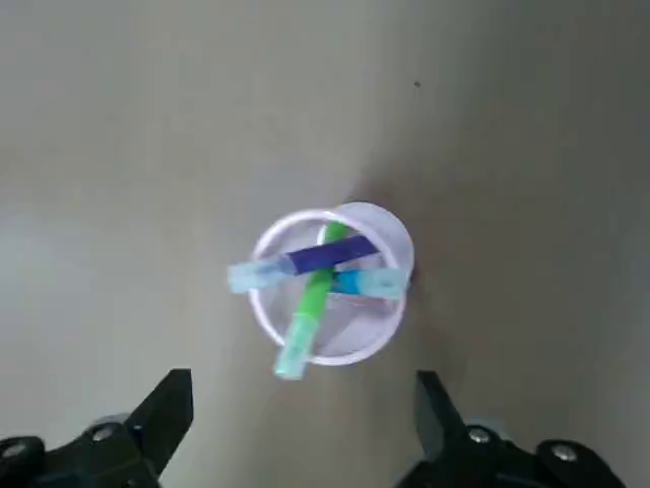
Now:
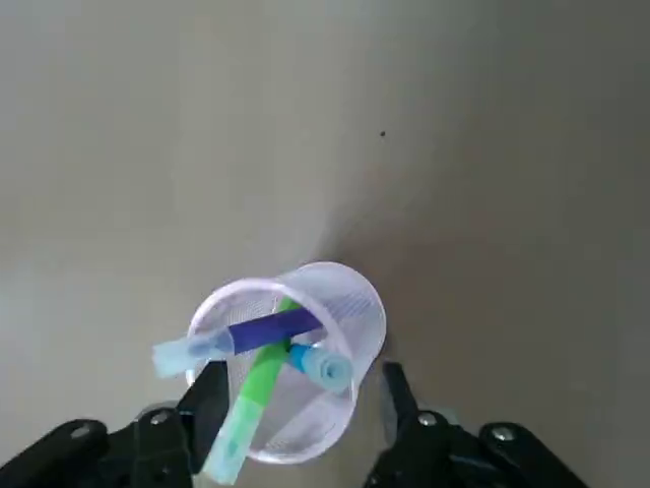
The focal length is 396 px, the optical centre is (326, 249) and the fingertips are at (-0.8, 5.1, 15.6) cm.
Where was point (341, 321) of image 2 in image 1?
[390, 247]
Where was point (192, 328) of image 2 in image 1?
[257, 253]
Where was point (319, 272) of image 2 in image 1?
[360, 209]
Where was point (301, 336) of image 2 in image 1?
[344, 264]
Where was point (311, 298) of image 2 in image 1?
[365, 226]
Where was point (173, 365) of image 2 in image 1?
[242, 284]
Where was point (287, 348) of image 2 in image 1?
[333, 274]
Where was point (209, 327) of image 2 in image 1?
[270, 253]
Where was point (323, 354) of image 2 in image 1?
[378, 271]
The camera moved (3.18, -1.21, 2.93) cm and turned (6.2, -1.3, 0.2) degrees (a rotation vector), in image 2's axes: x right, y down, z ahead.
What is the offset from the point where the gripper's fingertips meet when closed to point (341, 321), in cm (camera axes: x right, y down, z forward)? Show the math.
Match in image 1: (390, 247)
Lens distortion: small
With the camera's turn undone = (390, 247) rotated by (-6.2, 1.3, -0.2) degrees = (400, 290)
Disparity in x = 400 - 341 = 59 px
Pixels from centre = 400 - 326 = 74 px
Depth = (focal length * move right - pixels from centre * move ahead) / disparity = (396 * 3.18 - 74 * 2.93) / 59 = (1259.28 - 216.82) / 59 = 1042.46 / 59 = 17.7 cm
Right of the camera = (x - centre x) * depth / focal length = (341 - 326) * 17.7 / 396 = 0.7 cm
Down from the camera = (y - centre y) * depth / focal length = (321 - 249) * 17.7 / 396 = 3.2 cm
Offset = (right, down, depth) - fingertips = (0.7, 3.2, 17.7) - (-0.8, 5.1, 15.6) = (1.5, -1.9, 2.1) cm
Between the fingers? no
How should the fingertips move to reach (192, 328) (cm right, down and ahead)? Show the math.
Match in image 1: (257, 253)
Lens distortion: small
With the camera's turn undone = (257, 253) rotated by (-6.2, 1.3, -0.2) degrees = (266, 296)
Disparity in x = 266 - 192 = 74 px
Pixels from centre = 266 - 326 = -60 px
Depth = (focal length * move right - pixels from centre * move ahead) / disparity = (396 * 3.18 - (-60) * 2.93) / 74 = (1259.28 - (-175.8)) / 74 = 1435.08 / 74 = 19.4 cm
Right of the camera = (x - centre x) * depth / focal length = (192 - 326) * 19.4 / 396 = -6.6 cm
Down from the camera = (y - centre y) * depth / focal length = (328 - 249) * 19.4 / 396 = 3.9 cm
Offset = (right, down, depth) - fingertips = (-6.6, 3.9, 19.4) - (-0.8, 5.1, 15.6) = (-5.8, -1.2, 3.8) cm
Between the fingers? no
